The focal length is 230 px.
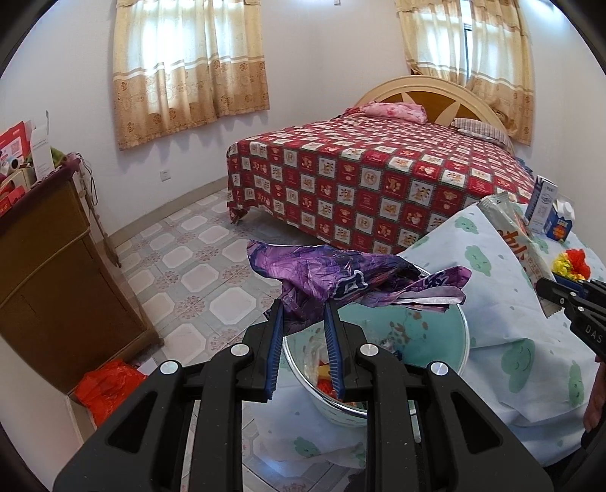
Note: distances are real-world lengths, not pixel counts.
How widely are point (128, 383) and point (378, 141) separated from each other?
142.7 cm

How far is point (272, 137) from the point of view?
1.14 m

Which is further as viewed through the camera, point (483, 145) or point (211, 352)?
point (483, 145)

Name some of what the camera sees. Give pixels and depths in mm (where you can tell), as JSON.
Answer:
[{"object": "wooden cabinet", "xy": [49, 273]}, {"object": "teal trash bin", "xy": [436, 341], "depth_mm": 275}, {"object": "bed", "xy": [379, 178], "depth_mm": 780}, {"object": "crumpled purple wrapper", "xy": [341, 273], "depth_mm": 120}]

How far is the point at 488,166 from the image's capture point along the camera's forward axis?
747mm

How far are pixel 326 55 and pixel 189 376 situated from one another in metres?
3.37

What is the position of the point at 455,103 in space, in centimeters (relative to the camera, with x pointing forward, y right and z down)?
(170.6, 160.3, -153.3)

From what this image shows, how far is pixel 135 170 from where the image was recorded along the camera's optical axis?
141.5 cm

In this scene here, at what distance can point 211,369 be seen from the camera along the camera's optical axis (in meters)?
0.06

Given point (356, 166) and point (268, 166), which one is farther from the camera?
point (268, 166)

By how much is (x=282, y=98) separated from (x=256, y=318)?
2.39 meters

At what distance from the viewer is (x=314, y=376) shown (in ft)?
1.07

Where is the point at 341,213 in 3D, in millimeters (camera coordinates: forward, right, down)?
(978, 163, -151)

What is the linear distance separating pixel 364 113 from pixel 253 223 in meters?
1.59

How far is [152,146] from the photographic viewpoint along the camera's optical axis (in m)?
1.45

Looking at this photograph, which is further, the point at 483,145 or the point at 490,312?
the point at 483,145

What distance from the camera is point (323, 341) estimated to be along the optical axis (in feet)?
1.19

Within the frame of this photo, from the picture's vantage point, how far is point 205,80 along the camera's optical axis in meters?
1.45
